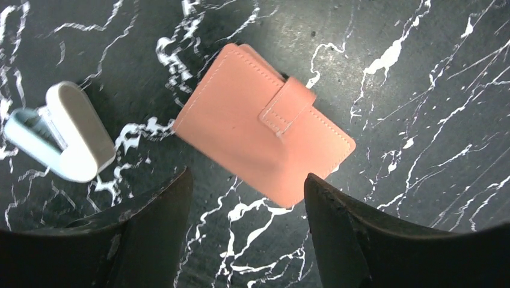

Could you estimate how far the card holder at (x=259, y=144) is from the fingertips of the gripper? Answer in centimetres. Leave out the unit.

3.1

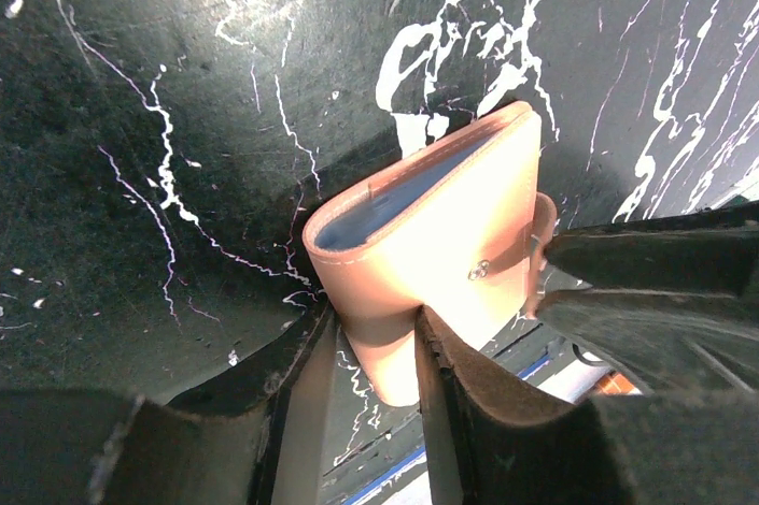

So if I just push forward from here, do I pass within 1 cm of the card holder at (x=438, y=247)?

No.

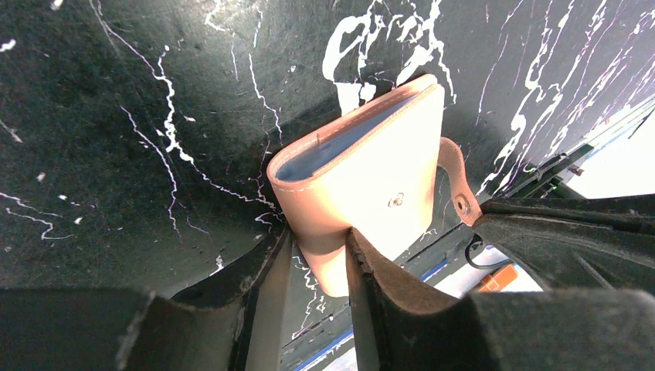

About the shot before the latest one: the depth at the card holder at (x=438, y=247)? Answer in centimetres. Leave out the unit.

12.7

